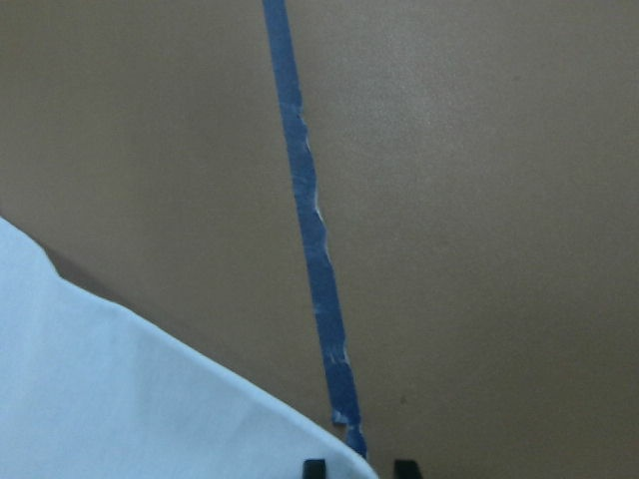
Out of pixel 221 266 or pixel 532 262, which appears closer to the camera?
pixel 532 262

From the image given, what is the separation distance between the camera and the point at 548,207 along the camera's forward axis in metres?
0.17

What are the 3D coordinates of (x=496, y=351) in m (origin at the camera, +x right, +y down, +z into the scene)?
(0.061, 0.040, 0.161)

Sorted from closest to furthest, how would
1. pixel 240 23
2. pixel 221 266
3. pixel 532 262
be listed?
pixel 532 262
pixel 221 266
pixel 240 23

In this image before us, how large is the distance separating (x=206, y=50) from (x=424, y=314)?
0.491ft

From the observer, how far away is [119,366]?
18.3 cm

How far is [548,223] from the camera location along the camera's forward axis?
0.17m

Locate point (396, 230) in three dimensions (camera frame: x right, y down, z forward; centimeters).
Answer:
(2.9, -0.3, 17.5)

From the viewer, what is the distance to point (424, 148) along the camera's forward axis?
180 mm

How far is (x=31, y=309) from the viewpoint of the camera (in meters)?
0.19

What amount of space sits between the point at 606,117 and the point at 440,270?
3.31 inches

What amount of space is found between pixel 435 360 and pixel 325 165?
0.09 meters

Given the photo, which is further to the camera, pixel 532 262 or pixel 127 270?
pixel 127 270

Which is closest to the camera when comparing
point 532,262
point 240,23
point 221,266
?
point 532,262

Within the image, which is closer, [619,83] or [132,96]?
[619,83]

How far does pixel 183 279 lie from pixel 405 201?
94 millimetres

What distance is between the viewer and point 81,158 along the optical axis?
0.683 feet

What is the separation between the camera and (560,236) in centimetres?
16.5

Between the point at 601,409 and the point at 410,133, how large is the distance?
11.8 centimetres

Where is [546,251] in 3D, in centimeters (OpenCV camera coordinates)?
(8.1, 0.5, 16.5)

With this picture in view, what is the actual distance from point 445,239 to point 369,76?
7.5 centimetres

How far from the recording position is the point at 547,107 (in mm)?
175

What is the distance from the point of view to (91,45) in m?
0.22
